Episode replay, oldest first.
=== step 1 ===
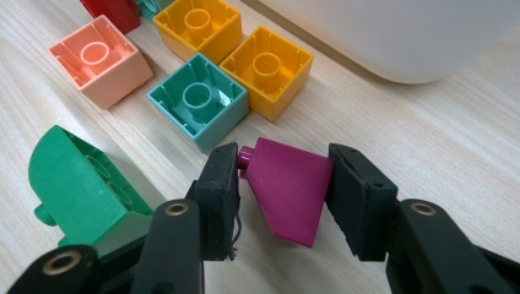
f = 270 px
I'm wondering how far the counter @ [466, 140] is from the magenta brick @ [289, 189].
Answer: The Euclidean distance from the magenta brick @ [289, 189] to the counter @ [466, 140] measures 10.3cm.
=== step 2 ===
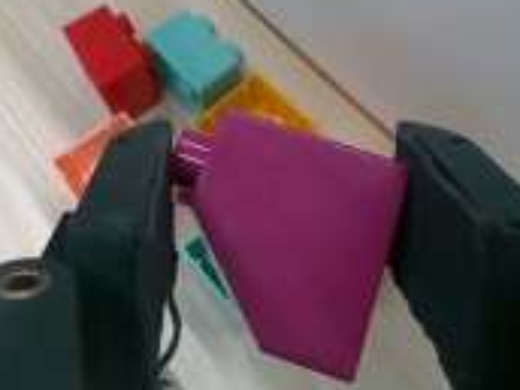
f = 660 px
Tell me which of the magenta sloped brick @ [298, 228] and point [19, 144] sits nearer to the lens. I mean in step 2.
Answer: Comparing how far the magenta sloped brick @ [298, 228] and point [19, 144] are from the camera, the nearer is the magenta sloped brick @ [298, 228].
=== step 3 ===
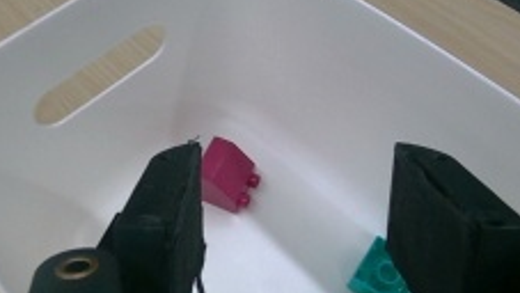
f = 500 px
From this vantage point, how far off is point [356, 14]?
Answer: Measured from the camera, point [356, 14] is 23.0cm away.
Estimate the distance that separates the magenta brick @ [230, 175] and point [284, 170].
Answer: Going straight from the magenta brick @ [230, 175] to point [284, 170] covers 4.7cm.
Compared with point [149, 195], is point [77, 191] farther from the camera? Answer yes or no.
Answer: yes
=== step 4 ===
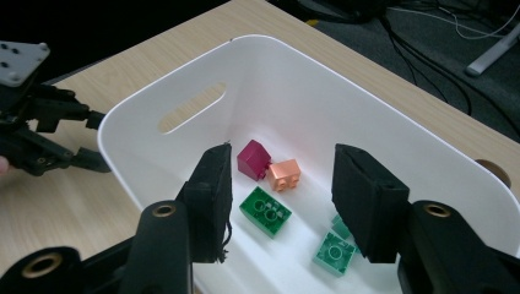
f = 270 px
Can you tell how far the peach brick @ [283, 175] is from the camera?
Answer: The peach brick @ [283, 175] sits 29.5cm from the camera.
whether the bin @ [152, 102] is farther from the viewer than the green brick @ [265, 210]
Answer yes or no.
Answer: no
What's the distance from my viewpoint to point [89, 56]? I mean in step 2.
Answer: The depth of point [89, 56] is 22.9cm.
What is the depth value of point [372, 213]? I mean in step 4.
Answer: Measured from the camera, point [372, 213] is 7.2cm away.
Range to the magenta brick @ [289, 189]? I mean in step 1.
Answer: Relative to the camera, the magenta brick @ [289, 189] sits at a depth of 8.9cm.
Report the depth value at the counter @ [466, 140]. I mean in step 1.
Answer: Relative to the camera, the counter @ [466, 140] sits at a depth of 13.1cm.
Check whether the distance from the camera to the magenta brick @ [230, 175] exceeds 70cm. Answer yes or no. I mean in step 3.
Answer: no
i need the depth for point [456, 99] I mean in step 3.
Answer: Point [456, 99] sits 21.7cm from the camera.
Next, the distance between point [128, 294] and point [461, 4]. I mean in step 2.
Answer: The distance of point [128, 294] from point [461, 4] is about 11.3cm.
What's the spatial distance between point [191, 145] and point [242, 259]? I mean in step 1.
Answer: The 3D distance between point [191, 145] and point [242, 259] comes to 5.8cm.
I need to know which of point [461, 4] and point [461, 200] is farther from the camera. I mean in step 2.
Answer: Comparing how far point [461, 4] and point [461, 200] are from the camera, the farther is point [461, 4].
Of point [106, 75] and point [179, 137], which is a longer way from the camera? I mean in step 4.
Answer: Of point [106, 75] and point [179, 137], the camera is farther from point [106, 75].
